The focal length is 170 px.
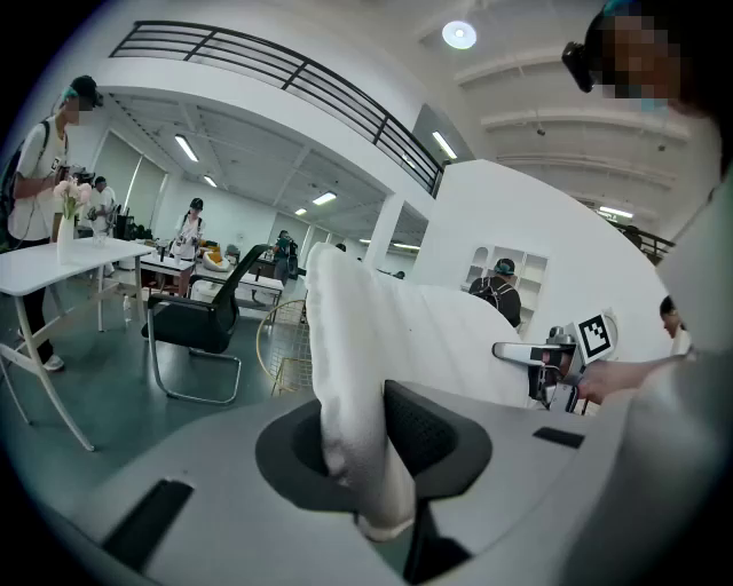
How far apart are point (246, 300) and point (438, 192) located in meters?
3.795

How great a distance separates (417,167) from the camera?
277.7 cm

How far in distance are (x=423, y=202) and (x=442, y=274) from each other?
4.577ft

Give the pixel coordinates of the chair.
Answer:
(286,342)

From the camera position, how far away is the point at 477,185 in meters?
2.342

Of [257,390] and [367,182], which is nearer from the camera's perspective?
[257,390]

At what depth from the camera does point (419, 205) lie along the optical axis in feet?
9.271

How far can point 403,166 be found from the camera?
8.650 feet

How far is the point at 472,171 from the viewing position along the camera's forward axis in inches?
96.03

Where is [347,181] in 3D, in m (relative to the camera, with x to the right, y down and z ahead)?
(-0.410, -2.251, 3.058)

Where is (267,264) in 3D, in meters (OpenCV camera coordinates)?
(-2.655, -0.784, 4.148)

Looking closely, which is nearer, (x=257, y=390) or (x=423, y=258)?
(x=257, y=390)

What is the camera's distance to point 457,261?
2.434m

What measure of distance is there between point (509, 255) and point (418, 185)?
1.887 m

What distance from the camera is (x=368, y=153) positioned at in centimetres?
202.8

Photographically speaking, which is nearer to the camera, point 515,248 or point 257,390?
point 257,390

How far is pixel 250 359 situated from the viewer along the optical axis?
1264 millimetres

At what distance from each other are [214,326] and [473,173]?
3899 millimetres
